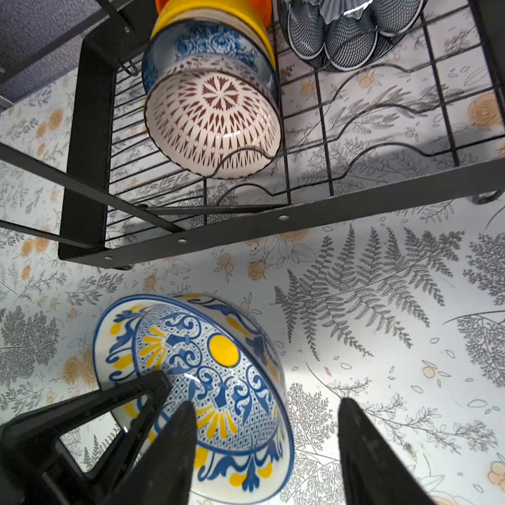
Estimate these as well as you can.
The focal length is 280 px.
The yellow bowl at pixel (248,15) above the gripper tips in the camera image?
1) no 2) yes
2)
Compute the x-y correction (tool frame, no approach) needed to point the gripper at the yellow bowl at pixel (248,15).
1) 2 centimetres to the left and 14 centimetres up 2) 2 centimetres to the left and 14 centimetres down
1)
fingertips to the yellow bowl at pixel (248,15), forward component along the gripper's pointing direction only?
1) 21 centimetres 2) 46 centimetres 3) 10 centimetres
1)
